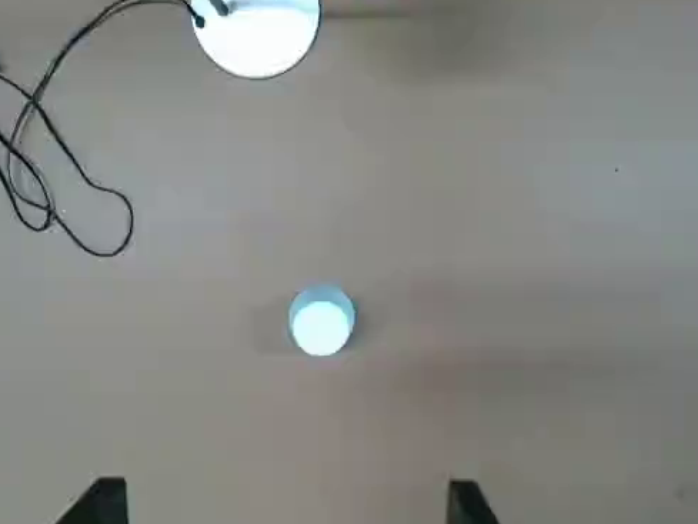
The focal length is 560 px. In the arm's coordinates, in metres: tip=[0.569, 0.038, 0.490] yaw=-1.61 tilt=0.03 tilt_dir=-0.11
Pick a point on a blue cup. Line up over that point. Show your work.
Blue cup: pixel (320, 320)
Spot straight below the gripper: (318, 320)
Error right in the image ≈ 0.001 m
Error up in the image ≈ 0.000 m
Image right, in the arm's axes = (cos(yaw), sin(yaw)) = (cos(-1.61), sin(-1.61)) = (-0.039, -0.999)
Image up, in the arm's axes = (-sin(yaw), cos(yaw)) = (0.999, -0.039)
Move = error right * image right + error up * image up = 0.001 * (-0.039, -0.999) + 0.000 * (0.999, -0.039) = (0.000, -0.001) m
Goal = tip + move = (0.569, 0.038) + (0.000, -0.001) = (0.569, 0.037) m
Distance to move = sqrt(0.000^2 + (-0.001)^2) = 0.001 m
Lined up before the move (within 0.02 m)? 0.001 < 0.02, so yes
